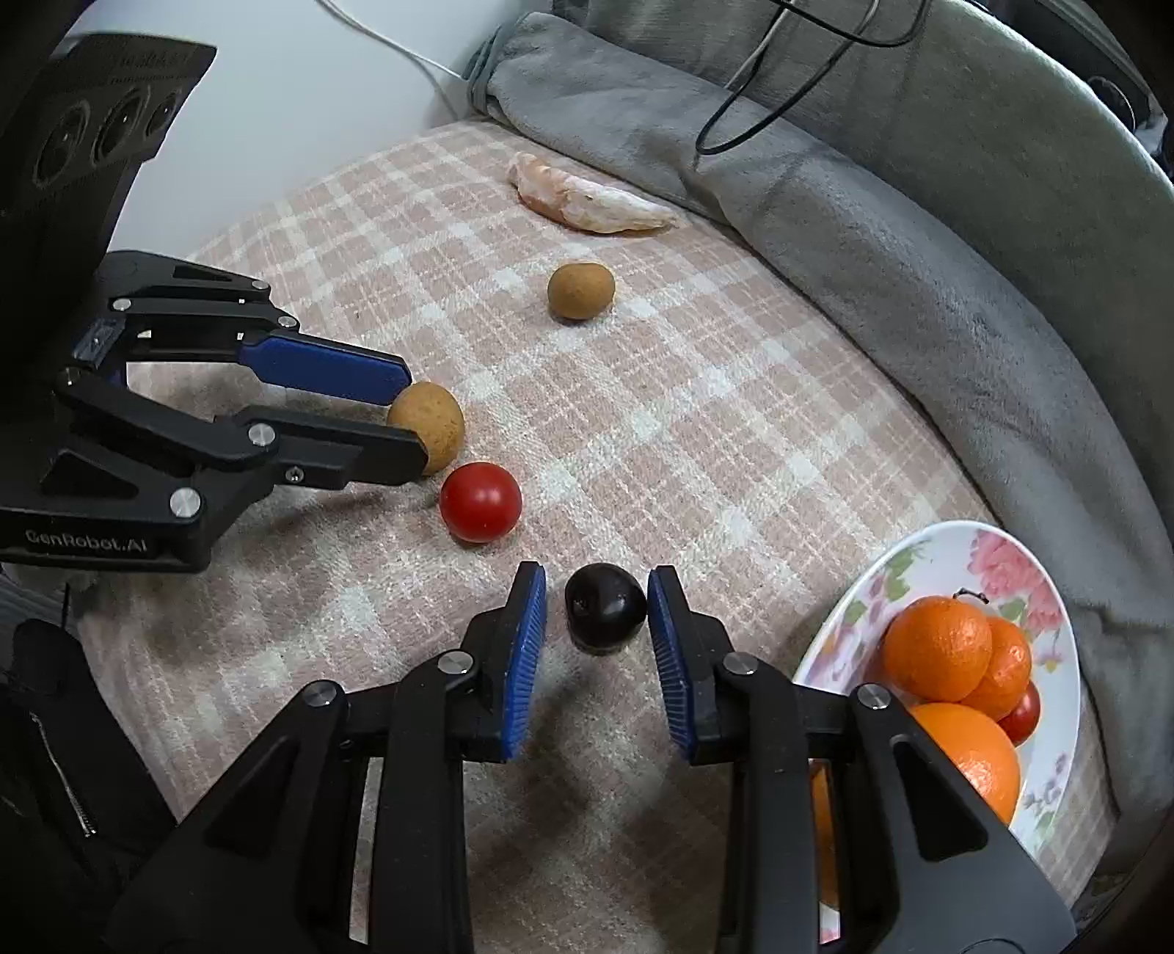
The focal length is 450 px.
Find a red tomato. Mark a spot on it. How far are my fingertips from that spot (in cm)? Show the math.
Where the fingertips would meet: pixel (594, 588), depth ≈ 12.9 cm
Red tomato: pixel (478, 494), depth ≈ 12.6 cm
Ahead = object depth - fingertip depth = 12.6 - 12.9 = -0.3 cm
Right of the fingertips ≈ -3.3 cm
Down from the fingertips ≈ -2.8 cm
Total distance = sqrt(ahead^2 + right^2 + down^2) = sqrt((-0.3)^2 + (-3.3)^2 + (-2.8)^2) = 4.3 cm
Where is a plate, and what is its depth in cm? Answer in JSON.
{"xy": [947, 558], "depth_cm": 11.8}
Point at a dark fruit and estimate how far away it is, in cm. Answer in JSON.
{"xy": [605, 597], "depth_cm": 11.4}
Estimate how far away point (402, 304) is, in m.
0.183
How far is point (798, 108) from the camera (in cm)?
18.2
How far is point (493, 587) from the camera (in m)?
0.133
